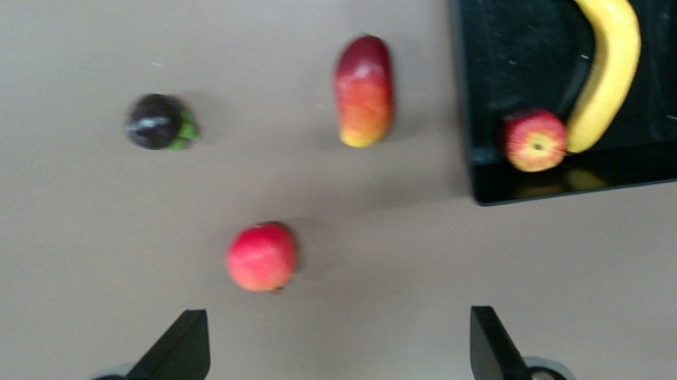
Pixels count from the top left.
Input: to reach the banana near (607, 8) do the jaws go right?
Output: Yes
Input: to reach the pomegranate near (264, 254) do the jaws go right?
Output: No
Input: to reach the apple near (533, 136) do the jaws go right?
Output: Yes
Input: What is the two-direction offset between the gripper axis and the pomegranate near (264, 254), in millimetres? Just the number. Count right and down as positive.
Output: [-110, 85]
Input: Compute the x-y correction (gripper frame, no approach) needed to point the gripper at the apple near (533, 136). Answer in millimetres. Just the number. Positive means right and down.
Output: [180, -50]
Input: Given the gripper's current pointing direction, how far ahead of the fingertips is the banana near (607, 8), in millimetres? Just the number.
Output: 309
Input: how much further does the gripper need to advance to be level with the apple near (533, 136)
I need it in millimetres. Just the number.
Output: 305
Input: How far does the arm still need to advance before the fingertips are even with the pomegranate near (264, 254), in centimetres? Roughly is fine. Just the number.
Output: 33
